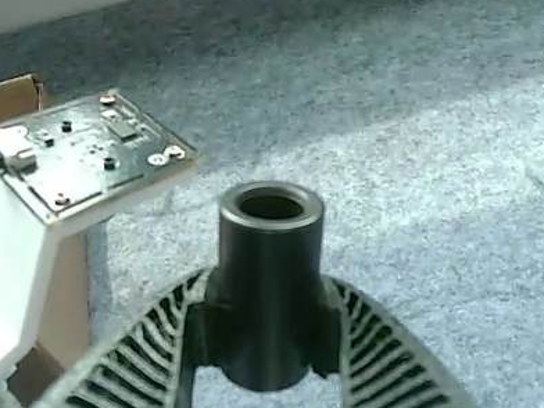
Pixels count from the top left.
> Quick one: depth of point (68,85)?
39.1 centimeters.
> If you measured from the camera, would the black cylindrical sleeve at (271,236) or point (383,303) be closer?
The black cylindrical sleeve at (271,236).
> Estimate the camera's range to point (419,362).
9.7 centimeters.
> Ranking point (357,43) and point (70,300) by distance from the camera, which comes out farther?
Point (357,43).
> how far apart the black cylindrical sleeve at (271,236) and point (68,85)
32.5 centimeters.
